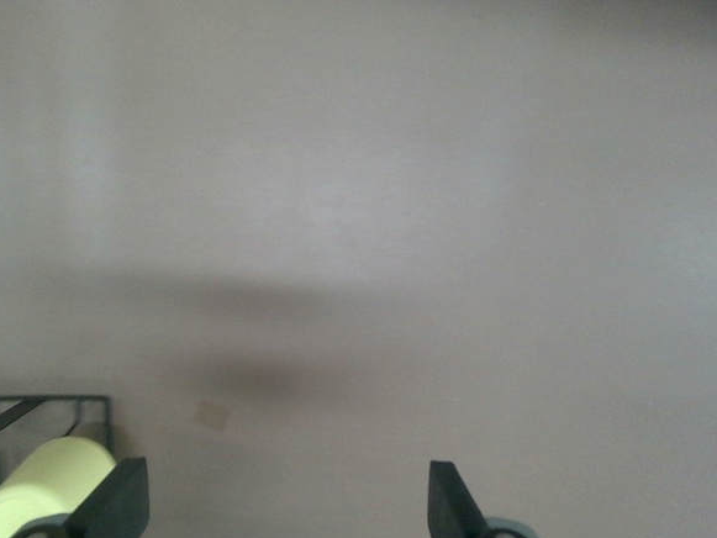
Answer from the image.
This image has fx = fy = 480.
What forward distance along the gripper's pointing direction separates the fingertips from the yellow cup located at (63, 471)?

172 millimetres

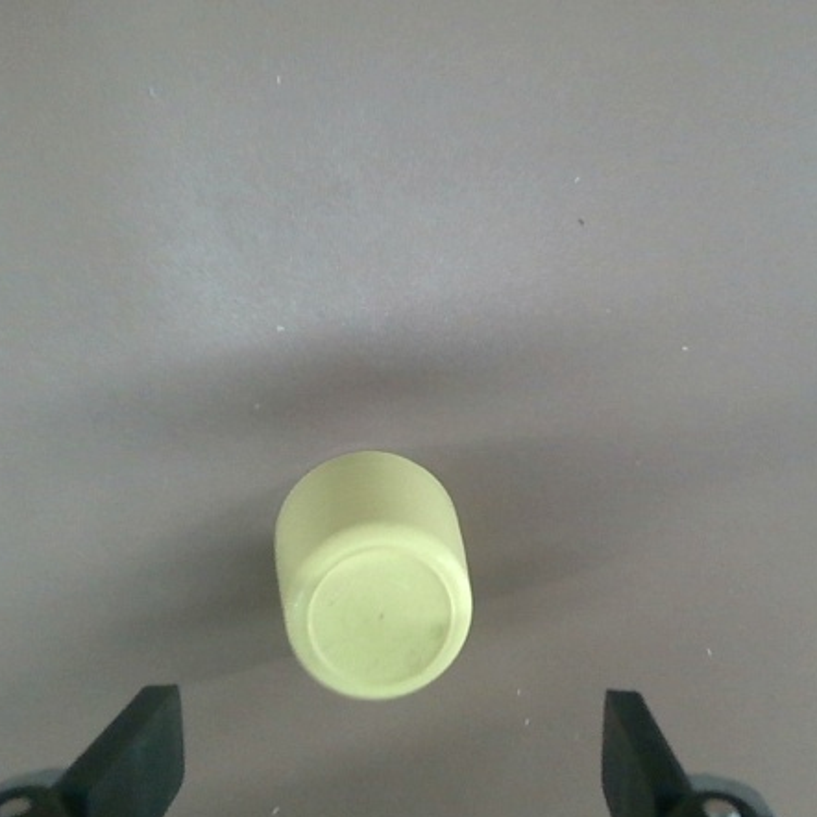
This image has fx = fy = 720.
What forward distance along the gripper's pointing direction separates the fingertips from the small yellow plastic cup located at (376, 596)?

48 millimetres

